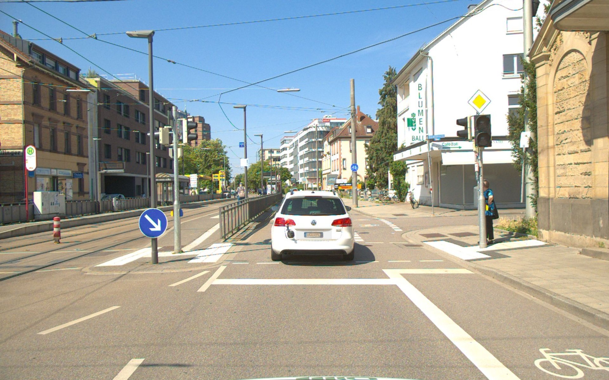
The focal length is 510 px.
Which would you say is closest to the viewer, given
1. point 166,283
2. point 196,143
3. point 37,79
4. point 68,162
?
point 166,283

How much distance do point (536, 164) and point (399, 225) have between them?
695 centimetres

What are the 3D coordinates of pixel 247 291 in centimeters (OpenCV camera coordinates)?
(-91, 148, 755)

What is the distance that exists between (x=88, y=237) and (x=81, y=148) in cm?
4018

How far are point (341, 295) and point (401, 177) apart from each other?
118 ft

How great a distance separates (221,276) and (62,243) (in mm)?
10350

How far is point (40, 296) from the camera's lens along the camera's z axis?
7.78 m

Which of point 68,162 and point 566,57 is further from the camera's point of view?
point 68,162

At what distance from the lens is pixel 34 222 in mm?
25628

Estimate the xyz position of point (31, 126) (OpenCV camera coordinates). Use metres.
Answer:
(-24.29, -5.04, 44.72)

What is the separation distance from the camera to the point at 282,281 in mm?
8506

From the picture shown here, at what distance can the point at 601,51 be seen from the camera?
34.2 ft

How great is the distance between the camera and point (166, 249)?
13269 mm

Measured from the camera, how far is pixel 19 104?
43898mm

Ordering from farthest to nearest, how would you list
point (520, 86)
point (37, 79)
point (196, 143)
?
point (37, 79) > point (520, 86) > point (196, 143)

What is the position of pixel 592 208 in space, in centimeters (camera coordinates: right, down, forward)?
(579, 41, 1048)

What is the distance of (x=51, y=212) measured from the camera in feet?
87.9

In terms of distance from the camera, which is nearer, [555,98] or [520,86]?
[555,98]

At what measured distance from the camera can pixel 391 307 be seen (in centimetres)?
667

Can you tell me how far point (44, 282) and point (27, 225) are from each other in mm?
15955

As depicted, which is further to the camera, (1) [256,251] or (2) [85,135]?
(2) [85,135]

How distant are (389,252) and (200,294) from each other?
228 inches

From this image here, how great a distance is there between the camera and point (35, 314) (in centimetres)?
660
